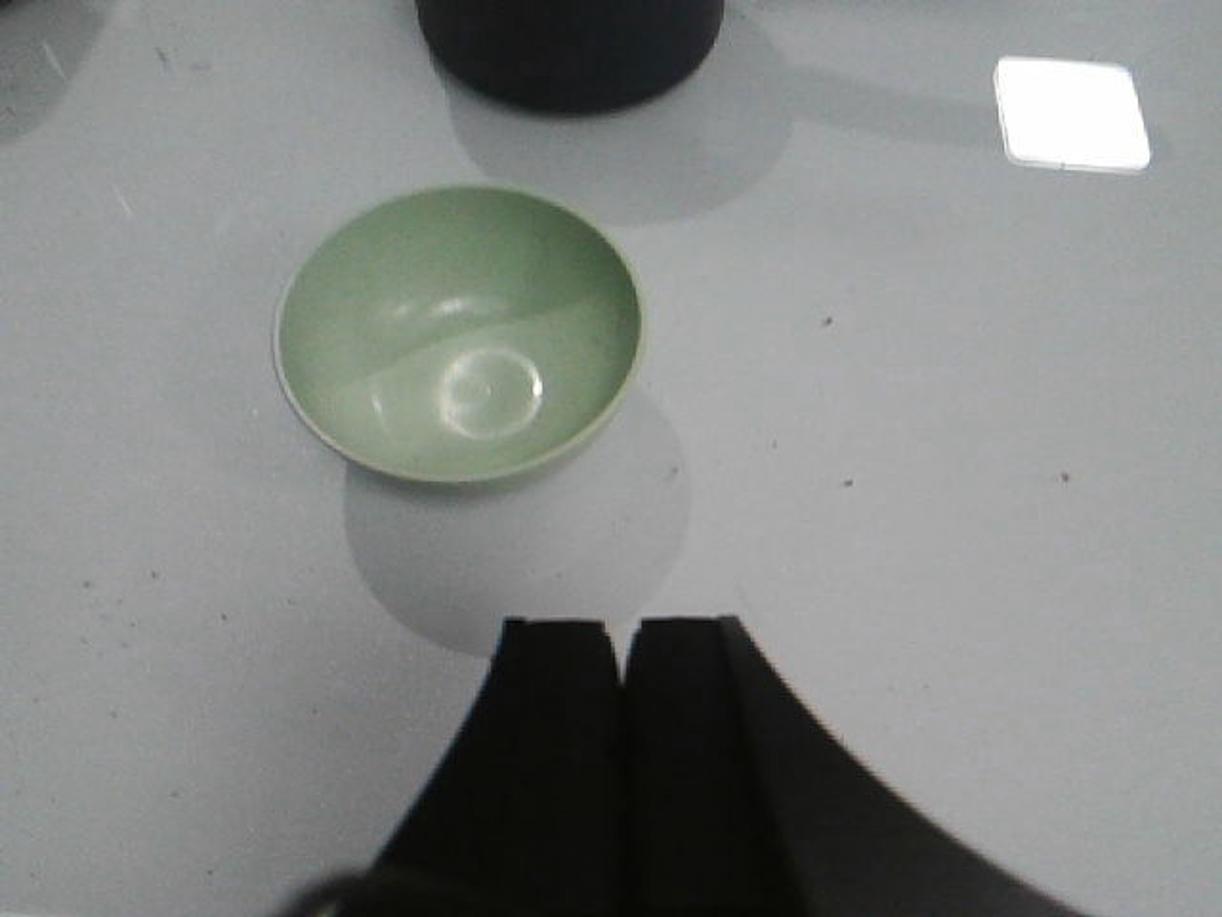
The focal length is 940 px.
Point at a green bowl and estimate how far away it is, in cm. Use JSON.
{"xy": [461, 337], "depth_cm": 41.3}
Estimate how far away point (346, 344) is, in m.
0.393
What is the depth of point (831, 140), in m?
0.470
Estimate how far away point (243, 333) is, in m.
0.407
